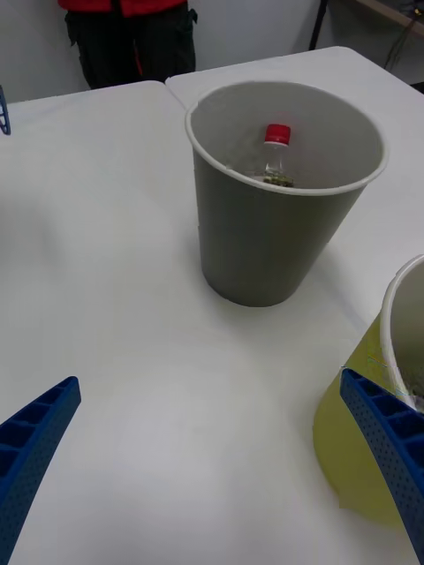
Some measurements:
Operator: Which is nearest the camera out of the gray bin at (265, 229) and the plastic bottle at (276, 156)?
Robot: The gray bin is the nearer one.
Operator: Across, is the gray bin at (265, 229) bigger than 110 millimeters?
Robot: yes
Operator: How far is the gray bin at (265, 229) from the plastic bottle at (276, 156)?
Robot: Just about 5.9 inches.
